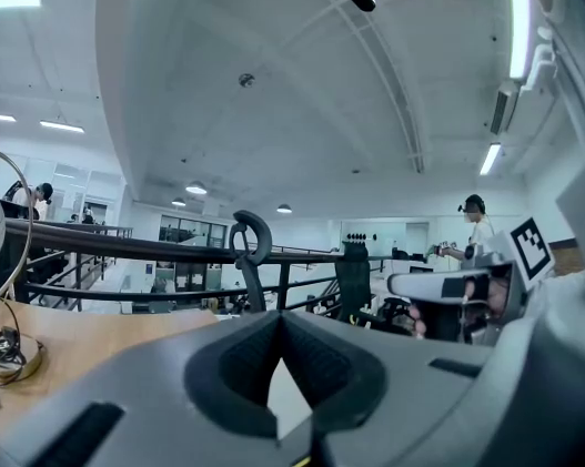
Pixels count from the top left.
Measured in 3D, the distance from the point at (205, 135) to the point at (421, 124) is 13.7 ft.
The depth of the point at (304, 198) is 19.1 ft.
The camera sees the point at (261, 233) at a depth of 1.5 ft.
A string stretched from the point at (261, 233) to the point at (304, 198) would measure 18.1 ft.
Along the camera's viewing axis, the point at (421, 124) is 7.5 ft out.
